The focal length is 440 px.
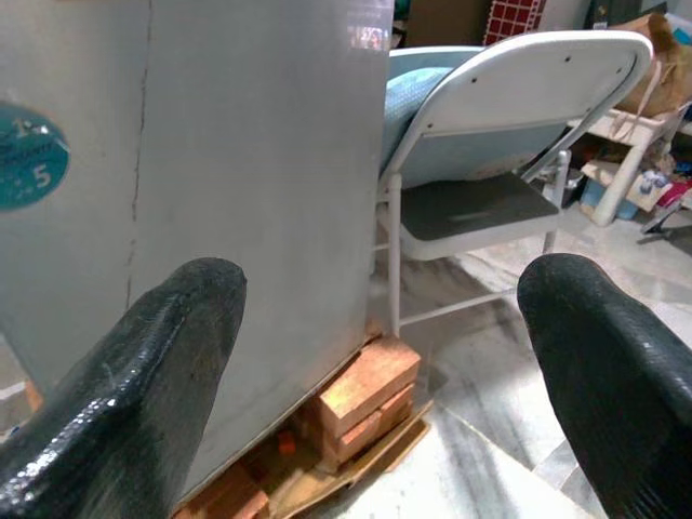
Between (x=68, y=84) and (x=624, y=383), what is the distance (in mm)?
332

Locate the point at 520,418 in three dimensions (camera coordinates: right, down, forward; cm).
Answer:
(37.2, 35.4, 93.9)

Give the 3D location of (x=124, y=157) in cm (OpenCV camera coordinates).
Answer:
(-16.5, -7.2, 32.5)

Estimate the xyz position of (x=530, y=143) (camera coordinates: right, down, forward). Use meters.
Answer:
(0.360, -0.218, 0.861)

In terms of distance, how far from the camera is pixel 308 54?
16.53 inches

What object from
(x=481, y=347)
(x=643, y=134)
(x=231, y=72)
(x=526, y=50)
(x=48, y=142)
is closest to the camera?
(x=48, y=142)

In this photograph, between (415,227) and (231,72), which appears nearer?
(231,72)

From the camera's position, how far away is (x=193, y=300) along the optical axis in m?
0.08

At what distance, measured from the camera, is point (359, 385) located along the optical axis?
2.519 feet

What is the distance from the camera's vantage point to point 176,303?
7.4 cm

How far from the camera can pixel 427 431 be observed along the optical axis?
90.4 centimetres

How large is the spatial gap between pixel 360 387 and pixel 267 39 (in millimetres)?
576

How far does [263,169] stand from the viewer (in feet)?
1.43

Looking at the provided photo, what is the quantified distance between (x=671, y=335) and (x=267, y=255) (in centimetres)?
44.8

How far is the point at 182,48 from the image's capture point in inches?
12.76

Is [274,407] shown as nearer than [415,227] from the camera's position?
Yes

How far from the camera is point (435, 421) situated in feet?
3.03

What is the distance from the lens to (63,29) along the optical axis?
26.6 cm

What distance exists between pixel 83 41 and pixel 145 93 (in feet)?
0.16

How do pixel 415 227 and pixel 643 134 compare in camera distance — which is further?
pixel 643 134

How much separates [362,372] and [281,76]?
21.38 inches

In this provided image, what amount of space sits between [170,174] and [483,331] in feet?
3.12

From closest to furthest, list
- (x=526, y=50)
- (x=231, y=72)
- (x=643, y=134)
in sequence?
(x=231, y=72)
(x=526, y=50)
(x=643, y=134)
